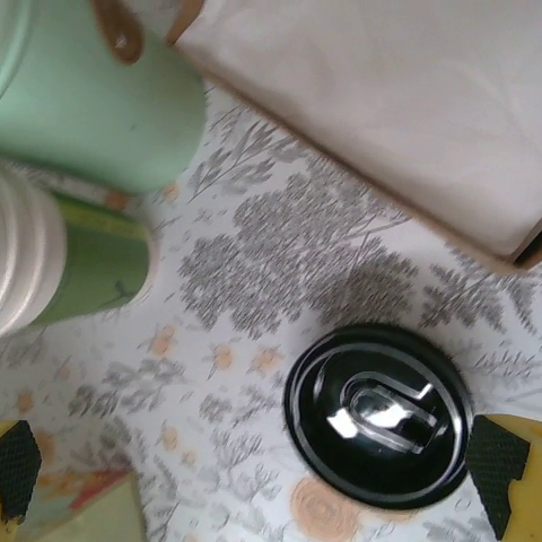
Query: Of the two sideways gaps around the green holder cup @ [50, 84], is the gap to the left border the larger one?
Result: no
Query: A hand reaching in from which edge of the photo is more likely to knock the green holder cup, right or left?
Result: left
